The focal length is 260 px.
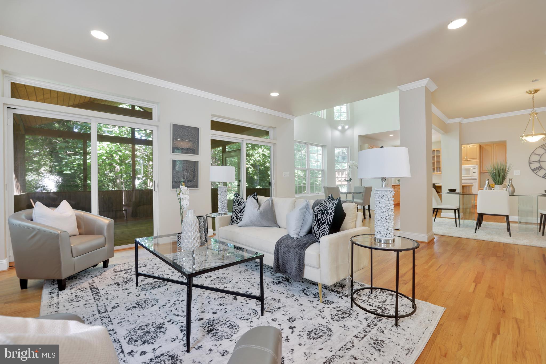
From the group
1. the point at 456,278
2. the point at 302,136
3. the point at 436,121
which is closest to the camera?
the point at 456,278

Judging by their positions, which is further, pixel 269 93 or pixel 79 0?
pixel 269 93

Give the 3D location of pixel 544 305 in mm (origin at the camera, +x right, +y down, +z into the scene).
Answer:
(2235, 1017, 2104)

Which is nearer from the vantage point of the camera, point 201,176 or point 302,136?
point 201,176

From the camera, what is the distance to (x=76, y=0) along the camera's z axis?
2301 millimetres

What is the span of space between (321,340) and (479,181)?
10.1 metres

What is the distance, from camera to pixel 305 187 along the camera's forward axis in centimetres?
779

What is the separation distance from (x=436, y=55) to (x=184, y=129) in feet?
12.7

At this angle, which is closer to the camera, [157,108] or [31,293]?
[31,293]

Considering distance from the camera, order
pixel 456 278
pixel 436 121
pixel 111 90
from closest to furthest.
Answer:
pixel 456 278 < pixel 111 90 < pixel 436 121

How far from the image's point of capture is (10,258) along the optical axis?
3.11 m

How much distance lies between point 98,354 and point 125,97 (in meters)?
4.18

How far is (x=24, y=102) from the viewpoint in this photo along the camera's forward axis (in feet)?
10.0

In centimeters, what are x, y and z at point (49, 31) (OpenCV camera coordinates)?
(-244, -164, 278)

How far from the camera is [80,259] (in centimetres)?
255

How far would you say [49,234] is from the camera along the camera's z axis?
235 centimetres

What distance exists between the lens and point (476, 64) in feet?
11.8

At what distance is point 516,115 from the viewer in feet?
20.3

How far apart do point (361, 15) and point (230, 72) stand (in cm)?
199

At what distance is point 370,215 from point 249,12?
6.08 meters

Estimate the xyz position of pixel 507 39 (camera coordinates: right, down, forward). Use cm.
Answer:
(271, -165, 295)

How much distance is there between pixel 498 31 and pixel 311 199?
565 cm

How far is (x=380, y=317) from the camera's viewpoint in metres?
1.94
